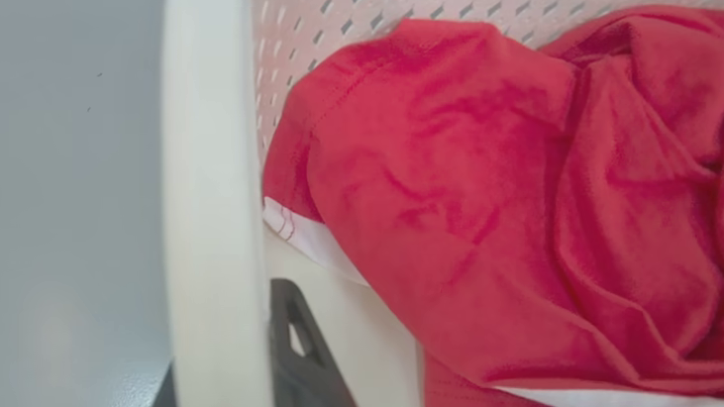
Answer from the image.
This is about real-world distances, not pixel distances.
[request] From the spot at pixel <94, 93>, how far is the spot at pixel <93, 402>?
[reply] approximately 10.1 inches
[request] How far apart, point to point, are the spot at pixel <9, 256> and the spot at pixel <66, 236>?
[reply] approximately 1.9 inches
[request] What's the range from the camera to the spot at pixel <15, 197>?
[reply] approximately 13.9 inches
